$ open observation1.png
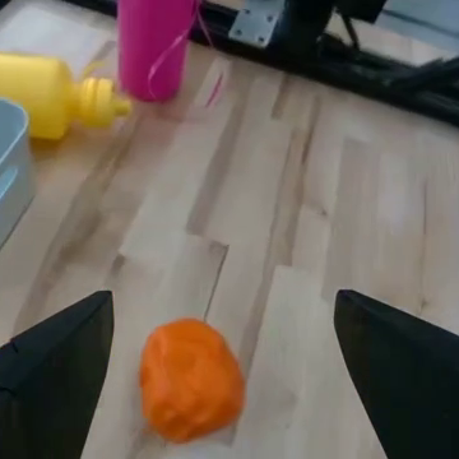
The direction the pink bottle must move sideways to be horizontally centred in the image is right.
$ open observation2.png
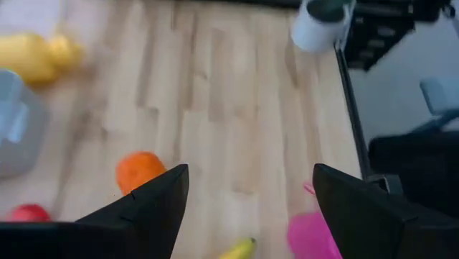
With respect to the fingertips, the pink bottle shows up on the right side of the frame.
